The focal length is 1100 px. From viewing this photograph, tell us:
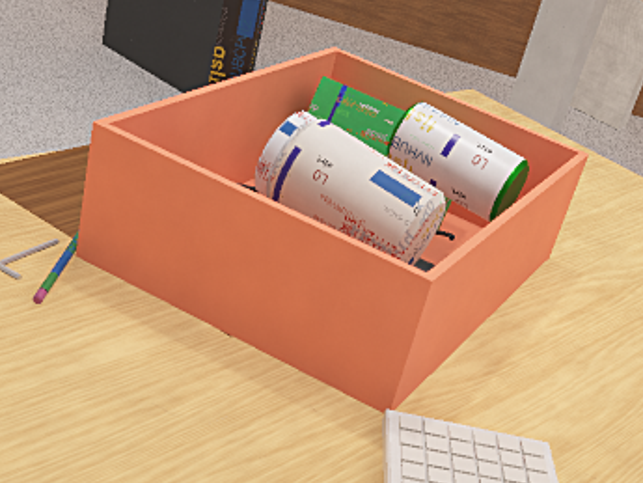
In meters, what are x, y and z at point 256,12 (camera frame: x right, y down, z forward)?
(-0.061, -0.216, 1.081)

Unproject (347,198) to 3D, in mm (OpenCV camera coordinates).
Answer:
(21, -33, 866)

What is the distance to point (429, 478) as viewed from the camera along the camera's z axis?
74.4 cm

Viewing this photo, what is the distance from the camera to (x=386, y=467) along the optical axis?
29.72 inches

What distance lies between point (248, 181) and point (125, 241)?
26.0cm

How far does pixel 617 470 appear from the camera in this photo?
0.83 m

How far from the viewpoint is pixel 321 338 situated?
0.84 meters

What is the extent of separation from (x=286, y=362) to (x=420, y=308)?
131 mm

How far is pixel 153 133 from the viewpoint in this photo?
0.95 m

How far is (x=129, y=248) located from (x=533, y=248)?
0.39 m

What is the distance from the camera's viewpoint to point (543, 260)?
44.64 inches

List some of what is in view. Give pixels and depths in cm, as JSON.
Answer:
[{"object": "can", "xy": [457, 161], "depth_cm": 101.1}, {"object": "jar", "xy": [349, 187], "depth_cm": 86.7}]

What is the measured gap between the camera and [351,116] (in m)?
1.12

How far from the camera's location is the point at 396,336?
80.5 cm
